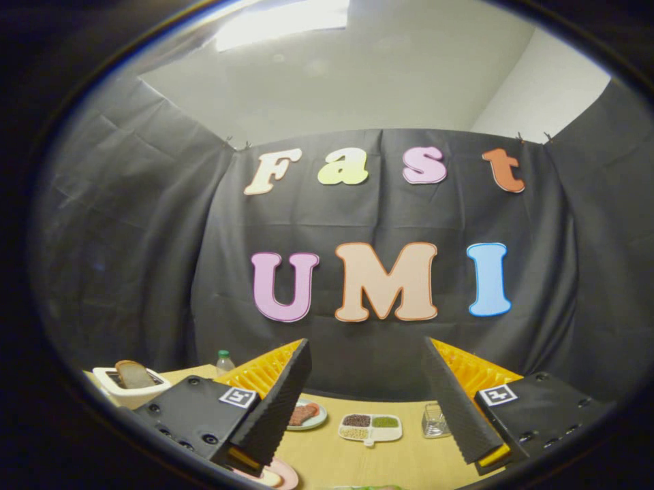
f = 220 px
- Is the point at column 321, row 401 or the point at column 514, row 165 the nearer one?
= point at column 321, row 401
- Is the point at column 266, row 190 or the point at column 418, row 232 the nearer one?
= point at column 418, row 232
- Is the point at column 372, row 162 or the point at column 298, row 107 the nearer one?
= point at column 372, row 162
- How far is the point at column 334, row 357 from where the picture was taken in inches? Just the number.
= 27.3
